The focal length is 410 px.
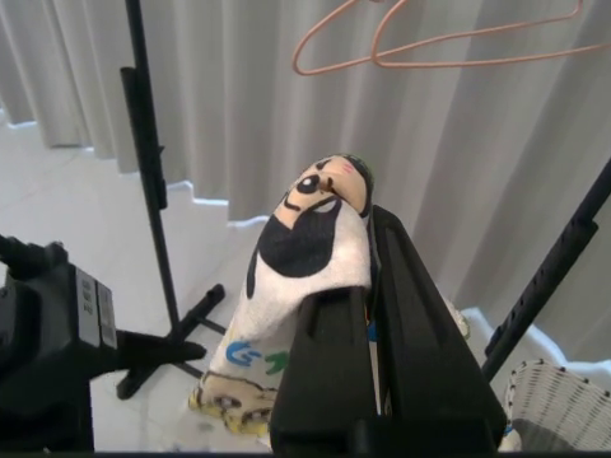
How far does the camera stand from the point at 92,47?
4.885 ft

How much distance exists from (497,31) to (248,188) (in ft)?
3.09

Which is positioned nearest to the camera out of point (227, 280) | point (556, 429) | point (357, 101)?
point (556, 429)

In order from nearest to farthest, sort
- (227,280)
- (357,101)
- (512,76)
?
(512,76), (357,101), (227,280)

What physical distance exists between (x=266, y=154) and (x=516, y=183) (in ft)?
2.62

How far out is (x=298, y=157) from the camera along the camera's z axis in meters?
1.36

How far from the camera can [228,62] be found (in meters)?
1.27

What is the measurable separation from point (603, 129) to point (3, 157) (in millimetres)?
2127

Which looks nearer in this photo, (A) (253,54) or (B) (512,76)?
(B) (512,76)

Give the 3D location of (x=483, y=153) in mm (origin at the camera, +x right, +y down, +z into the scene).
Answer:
(465, -199, 1066)

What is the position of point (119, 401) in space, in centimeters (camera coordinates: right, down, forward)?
(-46.3, 42.9, 104.5)

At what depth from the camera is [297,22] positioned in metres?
1.12

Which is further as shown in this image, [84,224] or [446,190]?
[84,224]

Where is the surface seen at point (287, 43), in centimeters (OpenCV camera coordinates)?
(-5.3, -52.6, 117.7)

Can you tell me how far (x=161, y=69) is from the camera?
1.43 m

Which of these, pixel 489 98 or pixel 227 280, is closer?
pixel 489 98

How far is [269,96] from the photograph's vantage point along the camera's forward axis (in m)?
1.30

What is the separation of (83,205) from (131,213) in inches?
7.38

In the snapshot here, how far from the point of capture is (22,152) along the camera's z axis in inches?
71.27

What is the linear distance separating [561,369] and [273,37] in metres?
1.07

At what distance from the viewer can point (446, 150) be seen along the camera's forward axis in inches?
43.41

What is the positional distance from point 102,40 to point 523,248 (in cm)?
150.7

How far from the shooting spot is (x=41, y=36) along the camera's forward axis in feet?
5.21
